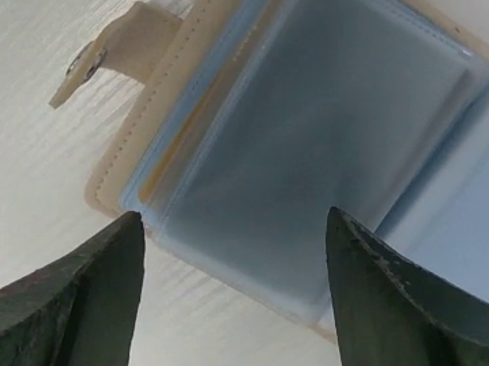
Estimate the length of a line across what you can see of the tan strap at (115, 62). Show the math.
Physical size ≈ 2.0 cm
Endpoints: (87, 44), (145, 82)
Size in pixels = √((145 - 87)² + (82 - 44)²) = 69 px
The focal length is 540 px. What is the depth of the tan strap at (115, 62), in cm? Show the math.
Distance = focal length · physical size / size in pixels = 540 · 2.0 / 69 = 15.7 cm
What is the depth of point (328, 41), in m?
0.148
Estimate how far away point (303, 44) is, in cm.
14.8
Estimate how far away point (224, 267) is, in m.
0.169
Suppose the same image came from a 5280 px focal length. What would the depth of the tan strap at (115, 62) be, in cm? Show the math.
Distance = focal length · physical size / size in pixels = 5280 · 2.0 / 69 = 153.0 cm
